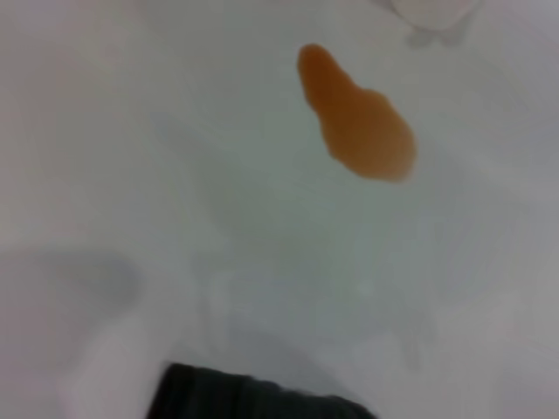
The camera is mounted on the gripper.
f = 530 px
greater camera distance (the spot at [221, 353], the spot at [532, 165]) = spot at [532, 165]
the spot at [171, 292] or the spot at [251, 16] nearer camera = spot at [171, 292]
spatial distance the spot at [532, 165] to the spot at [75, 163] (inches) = 10.1
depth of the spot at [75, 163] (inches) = 9.4
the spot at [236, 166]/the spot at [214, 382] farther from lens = spot at [236, 166]
